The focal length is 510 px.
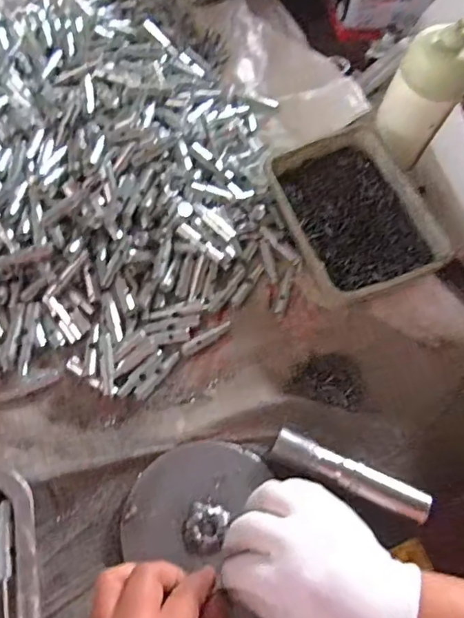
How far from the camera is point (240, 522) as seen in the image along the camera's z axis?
333 mm

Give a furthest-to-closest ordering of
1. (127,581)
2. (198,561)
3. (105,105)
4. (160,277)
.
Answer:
1. (105,105)
2. (160,277)
3. (198,561)
4. (127,581)

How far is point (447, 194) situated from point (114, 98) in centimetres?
35.2

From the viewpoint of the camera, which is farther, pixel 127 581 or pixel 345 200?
pixel 345 200

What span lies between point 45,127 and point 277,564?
0.450 meters

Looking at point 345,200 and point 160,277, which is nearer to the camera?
point 160,277

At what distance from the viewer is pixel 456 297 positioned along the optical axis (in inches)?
19.65

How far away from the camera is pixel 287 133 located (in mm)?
568

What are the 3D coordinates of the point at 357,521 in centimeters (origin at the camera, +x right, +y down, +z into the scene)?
(8.3, 14.2, 34.7)

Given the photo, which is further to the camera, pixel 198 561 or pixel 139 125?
pixel 139 125

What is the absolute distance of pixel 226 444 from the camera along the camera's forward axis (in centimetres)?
41.8

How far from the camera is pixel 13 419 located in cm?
41.3

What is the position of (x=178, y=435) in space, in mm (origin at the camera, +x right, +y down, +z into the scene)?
(-45, 104, 419)

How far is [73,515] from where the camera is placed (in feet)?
1.276

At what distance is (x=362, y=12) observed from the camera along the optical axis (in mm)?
649

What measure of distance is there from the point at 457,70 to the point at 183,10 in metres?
0.378

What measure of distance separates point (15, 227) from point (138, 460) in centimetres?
23.8

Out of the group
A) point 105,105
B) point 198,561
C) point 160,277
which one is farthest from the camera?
point 105,105

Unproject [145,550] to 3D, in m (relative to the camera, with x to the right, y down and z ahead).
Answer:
(-0.064, 0.178, 0.374)

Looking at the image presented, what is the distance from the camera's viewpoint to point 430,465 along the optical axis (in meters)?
0.432

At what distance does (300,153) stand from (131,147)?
0.566 feet

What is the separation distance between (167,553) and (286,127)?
1.463ft

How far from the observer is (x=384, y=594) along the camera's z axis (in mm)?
305
